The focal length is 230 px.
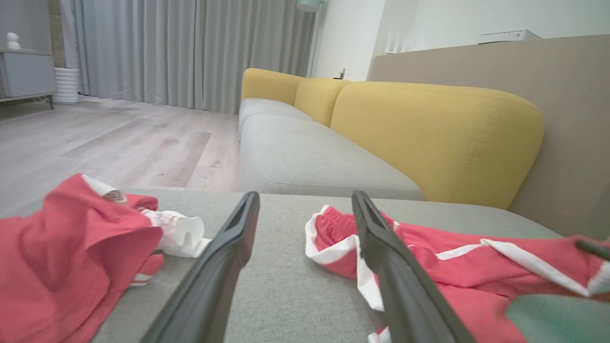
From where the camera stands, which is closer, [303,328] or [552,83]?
[303,328]

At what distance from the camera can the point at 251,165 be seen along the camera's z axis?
714mm

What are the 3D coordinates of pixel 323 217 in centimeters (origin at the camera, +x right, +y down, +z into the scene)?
(2.2, 4.5, 29.1)

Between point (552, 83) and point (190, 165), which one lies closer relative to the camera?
point (552, 83)

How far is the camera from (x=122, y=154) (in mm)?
1390

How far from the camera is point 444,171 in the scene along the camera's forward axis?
0.740 m

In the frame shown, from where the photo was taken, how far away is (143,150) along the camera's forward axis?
1.510 meters

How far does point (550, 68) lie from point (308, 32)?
319.2cm

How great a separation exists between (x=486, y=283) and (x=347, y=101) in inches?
53.47

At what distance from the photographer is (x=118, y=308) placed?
18.7 centimetres

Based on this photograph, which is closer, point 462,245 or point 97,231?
point 97,231

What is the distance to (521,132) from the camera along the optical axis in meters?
0.668

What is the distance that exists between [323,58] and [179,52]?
1870mm

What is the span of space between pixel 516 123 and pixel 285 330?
83.5cm

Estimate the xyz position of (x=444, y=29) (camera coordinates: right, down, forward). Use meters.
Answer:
(0.902, -0.990, 1.466)

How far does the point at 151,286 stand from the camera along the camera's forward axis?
0.212 meters

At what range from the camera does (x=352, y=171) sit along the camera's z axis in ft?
2.337

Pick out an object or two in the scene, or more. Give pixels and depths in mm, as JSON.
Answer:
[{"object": "striped garment", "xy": [476, 281], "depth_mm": 250}, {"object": "yellow backrest", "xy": [429, 133], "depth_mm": 813}, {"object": "crumpled garment", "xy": [61, 257], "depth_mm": 157}]
